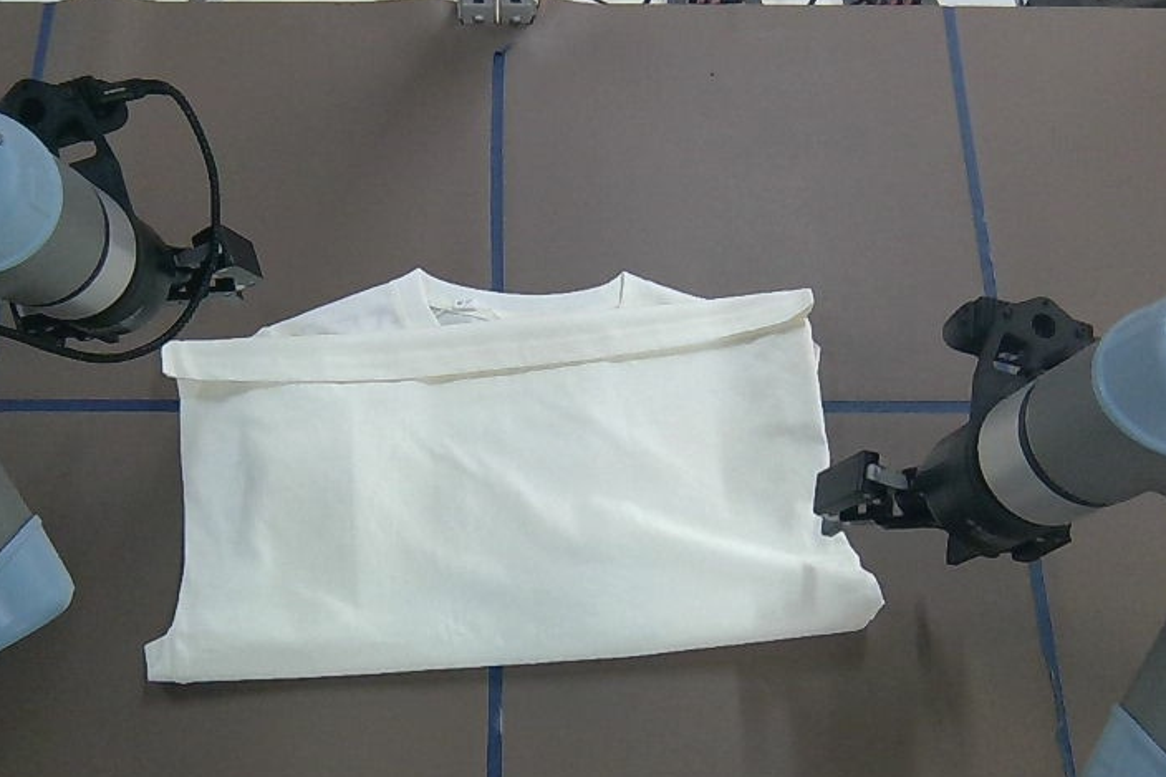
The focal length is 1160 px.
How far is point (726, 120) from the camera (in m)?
1.00
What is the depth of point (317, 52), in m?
1.02
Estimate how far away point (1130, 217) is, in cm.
97.3
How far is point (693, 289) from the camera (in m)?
0.93
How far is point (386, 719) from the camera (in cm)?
81.4
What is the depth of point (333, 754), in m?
0.80
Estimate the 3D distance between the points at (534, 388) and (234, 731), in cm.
33.9
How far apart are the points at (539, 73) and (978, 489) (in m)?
0.59
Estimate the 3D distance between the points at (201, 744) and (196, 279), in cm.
31.6
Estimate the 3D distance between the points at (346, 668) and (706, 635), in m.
0.25
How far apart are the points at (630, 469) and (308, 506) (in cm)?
24.1
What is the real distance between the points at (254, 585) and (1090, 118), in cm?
80.7
